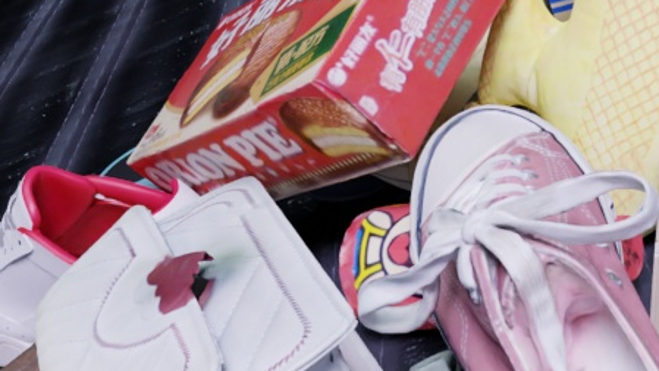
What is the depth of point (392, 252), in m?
0.58
